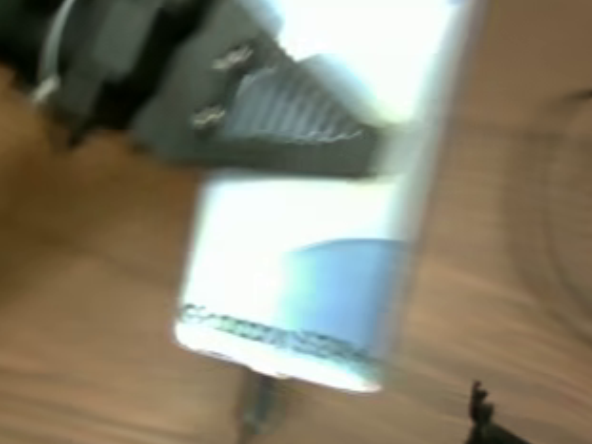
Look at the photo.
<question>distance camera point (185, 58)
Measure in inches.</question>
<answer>Along the camera's viewing axis, point (185, 58) is 8.1 in out.</answer>
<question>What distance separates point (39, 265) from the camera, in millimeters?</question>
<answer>Relative to the camera, point (39, 265) sits at a depth of 429 mm.</answer>
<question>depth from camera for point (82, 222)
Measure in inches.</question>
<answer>Point (82, 222) is at a depth of 17.3 in.</answer>
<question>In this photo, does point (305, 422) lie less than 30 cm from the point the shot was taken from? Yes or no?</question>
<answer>No.</answer>
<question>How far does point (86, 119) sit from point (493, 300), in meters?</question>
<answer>The actual distance between point (493, 300) and point (86, 119) is close to 0.321 m.</answer>
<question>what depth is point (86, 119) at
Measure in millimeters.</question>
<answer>The estimated depth of point (86, 119) from the camera is 197 mm.</answer>
